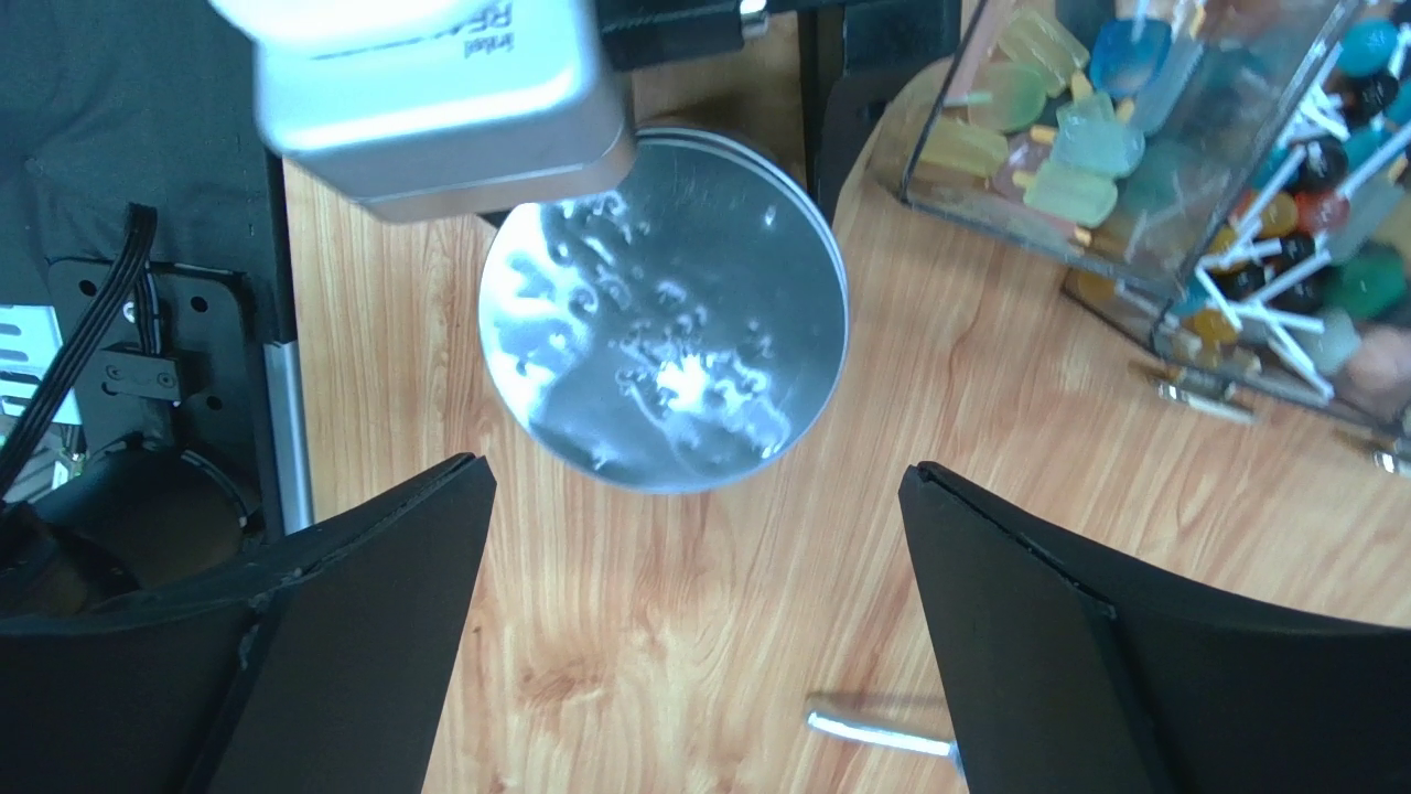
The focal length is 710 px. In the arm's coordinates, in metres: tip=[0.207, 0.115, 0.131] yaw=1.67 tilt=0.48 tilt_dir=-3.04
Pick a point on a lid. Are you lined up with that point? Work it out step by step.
Lid: at (663, 331)
Going straight down, the gripper lands at: (694, 439)
Offset right in the picture ≈ -0.007 m
Offset up in the picture ≈ 0.025 m
Picture right, in the arm's axes = (cos(yaw), sin(yaw)) = (cos(1.67), sin(1.67)) = (-0.099, 0.995)
Picture up, in the arm's axes = (-sin(yaw), cos(yaw)) = (-0.995, -0.099)
Move = offset right · picture right + offset up · picture up = -0.007 · (-0.099, 0.995) + 0.025 · (-0.995, -0.099) = (-0.024, -0.009) m
New position = tip + move = (0.207, 0.115) + (-0.024, -0.009) = (0.183, 0.106) m
Distance to move = √((-0.024)² + (-0.009)²) = 0.026 m
Lined up (within 0.02 m)? 0.026 ≥ 0.02, so no
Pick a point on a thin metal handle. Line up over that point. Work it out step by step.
Thin metal handle: at (878, 731)
Going straight down, the gripper lands at: (694, 439)
Offset right in the picture ≈ 0.083 m
Offset up in the picture ≈ -0.209 m
Picture right, in the arm's axes = (cos(yaw), sin(yaw)) = (cos(1.67), sin(1.67)) = (-0.099, 0.995)
Picture up, in the arm's axes = (-sin(yaw), cos(yaw)) = (-0.995, -0.099)
Move = offset right · picture right + offset up · picture up = 0.083 · (-0.099, 0.995) + (-0.209) · (-0.995, -0.099) = (0.200, 0.103) m
New position = tip + move = (0.207, 0.115) + (0.200, 0.103) = (0.407, 0.218) m
Distance to move = √(0.200² + 0.103²) = 0.225 m
Lined up to begin with (within 0.02 m)? 0.225 ≥ 0.02, so no
